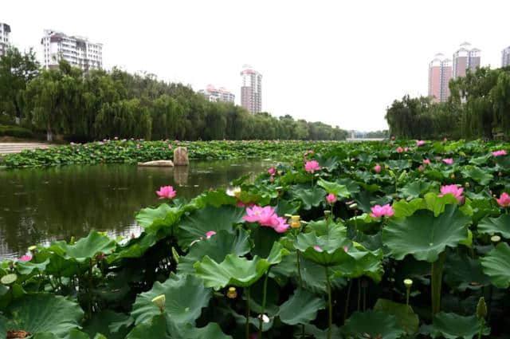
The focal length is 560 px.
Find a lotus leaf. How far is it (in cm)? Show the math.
Location: (425, 234)
Opposite edges: (383, 242), (468, 222)
Span in pixels = √((468 - 383)² + (242 - 222)²) = 87 px
True span ≈ 48.4 cm
Distance from the camera = focal length · true span / span in pixels = 560 · 48.4 / 87 = 311.5 cm
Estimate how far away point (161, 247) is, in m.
3.90
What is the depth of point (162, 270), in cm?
399.2
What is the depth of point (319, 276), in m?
3.11
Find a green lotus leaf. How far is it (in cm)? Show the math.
Location: (237, 269)
Opposite edges: (197, 275), (288, 253)
Span in pixels = √((288 - 197)² + (275 - 253)²) = 94 px
True span ≈ 46.8 cm
Distance from the camera = focal length · true span / span in pixels = 560 · 46.8 / 94 = 278.8 cm
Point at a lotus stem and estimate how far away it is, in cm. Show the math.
Location: (437, 283)
Opposite edges: (433, 317), (440, 254)
Span in pixels = √((440 - 433)² + (317 - 254)²) = 63 px
True span ≈ 34.5 cm
Distance from the camera = focal length · true span / span in pixels = 560 · 34.5 / 63 = 306.7 cm
